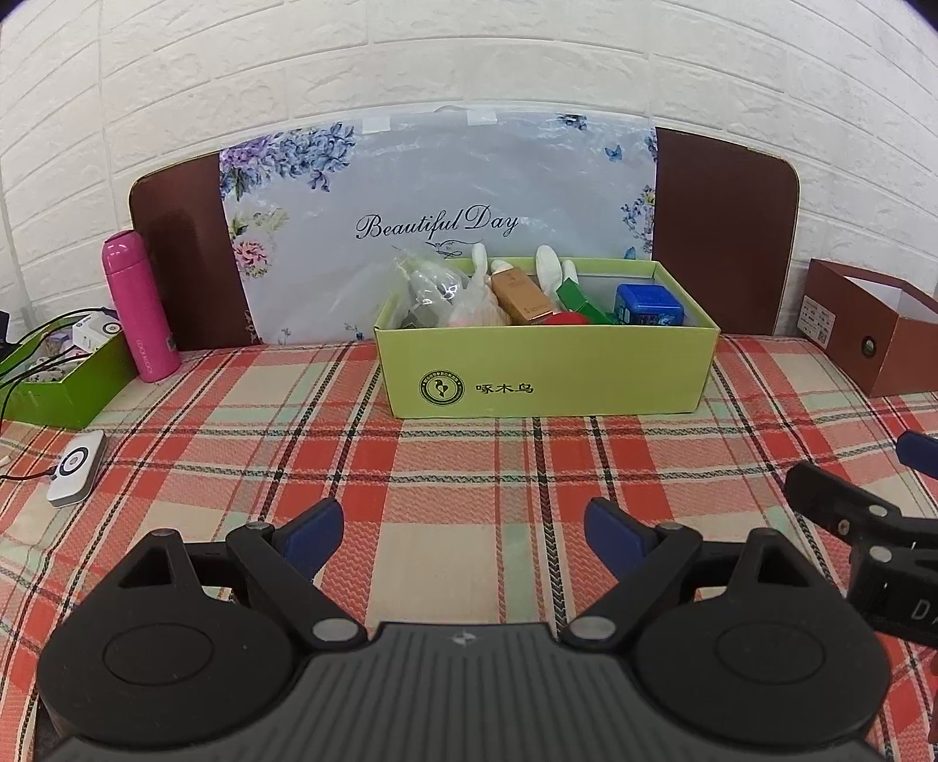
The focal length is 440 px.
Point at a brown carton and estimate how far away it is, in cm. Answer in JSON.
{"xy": [519, 293], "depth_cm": 37.8}
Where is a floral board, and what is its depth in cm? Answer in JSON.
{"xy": [434, 223], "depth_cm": 43.4}
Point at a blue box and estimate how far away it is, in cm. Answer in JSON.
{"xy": [648, 303], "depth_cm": 36.6}
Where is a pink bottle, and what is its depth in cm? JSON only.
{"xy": [141, 308], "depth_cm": 42.2}
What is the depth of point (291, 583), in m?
0.072
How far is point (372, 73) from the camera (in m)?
0.359
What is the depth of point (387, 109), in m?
0.384
